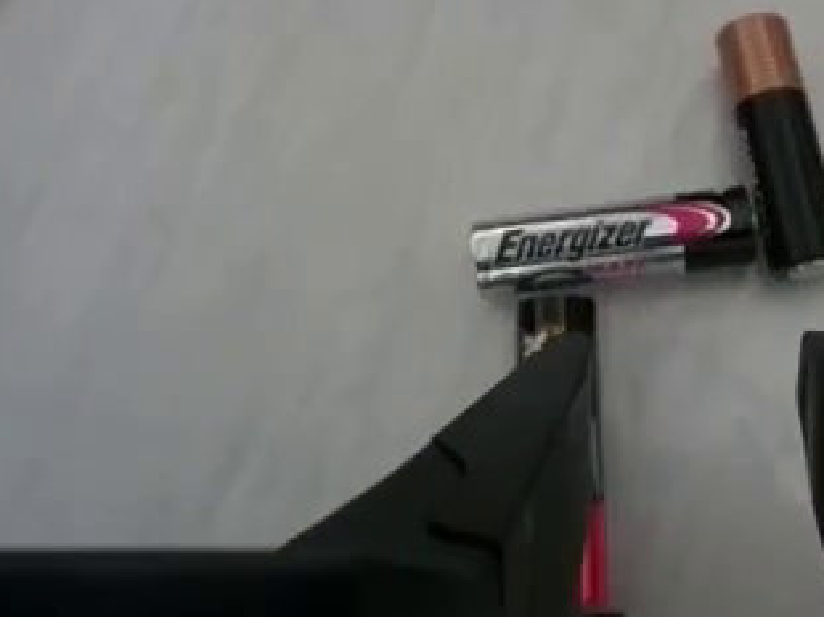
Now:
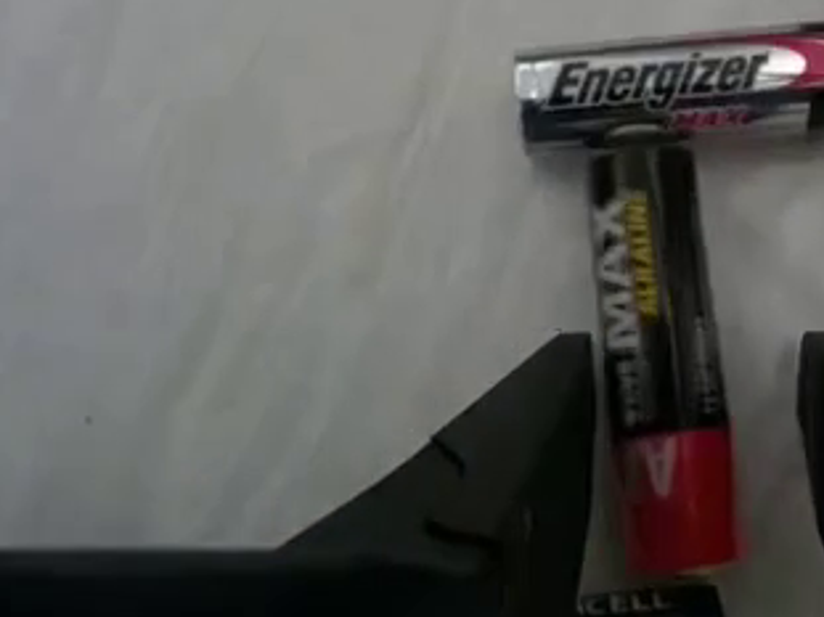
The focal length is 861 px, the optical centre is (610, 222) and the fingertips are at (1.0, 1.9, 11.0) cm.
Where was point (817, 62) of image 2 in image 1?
[686, 223]
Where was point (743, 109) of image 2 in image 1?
[636, 259]
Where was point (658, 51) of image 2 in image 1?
[574, 219]
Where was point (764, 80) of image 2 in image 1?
[649, 238]
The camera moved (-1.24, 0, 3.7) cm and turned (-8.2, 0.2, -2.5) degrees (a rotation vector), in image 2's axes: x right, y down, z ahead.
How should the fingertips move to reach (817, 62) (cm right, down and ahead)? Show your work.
Same point in image 1: (686, 223)
Lens distortion: small
Without the rotation = (686, 223) rotated by (8.2, -0.2, 2.5) degrees = (686, 102)
Parallax in x = 686 - 817 = -131 px
Pixels from centre = 686 - 610 = 76 px
Depth = (focal length * move right - pixels from centre * move ahead) / parallax = (861 * (-1.24) - 76 * 3.7) / (-131) = (-1067.64 - 281.2) / (-131) = -1348.84 / (-131) = 10.3 cm
Right of the camera = (x - centre x) * depth / focal length = (817 - 610) * 10.3 / 861 = 2.5 cm
Down from the camera = (y - centre y) * depth / focal length = (62 - 222) * 10.3 / 861 = -1.9 cm
Offset = (right, down, depth) - fingertips = (2.5, -1.9, 10.3) - (1.0, 1.9, 11.0) = (1.5, -3.8, -0.7) cm
Is that point where the fingertips would close? no
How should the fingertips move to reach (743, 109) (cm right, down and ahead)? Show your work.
Same point in image 1: (636, 259)
Lens distortion: small
Without the rotation = (636, 259) rotated by (8.2, -0.2, 2.5) degrees = (634, 137)
Parallax in x = 634 - 743 = -109 px
Pixels from centre = 634 - 610 = 24 px
Depth = (focal length * move right - pixels from centre * move ahead) / parallax = (861 * (-1.24) - 24 * 3.7) / (-109) = (-1067.64 - 88.8) / (-109) = -1156.44 / (-109) = 10.6 cm
Right of the camera = (x - centre x) * depth / focal length = (743 - 610) * 10.6 / 861 = 1.6 cm
Down from the camera = (y - centre y) * depth / focal length = (109 - 222) * 10.6 / 861 = -1.4 cm
Offset = (right, down, depth) - fingertips = (1.6, -1.4, 10.6) - (1.0, 1.9, 11.0) = (0.6, -3.3, -0.4) cm
Is that point where the fingertips would close? no
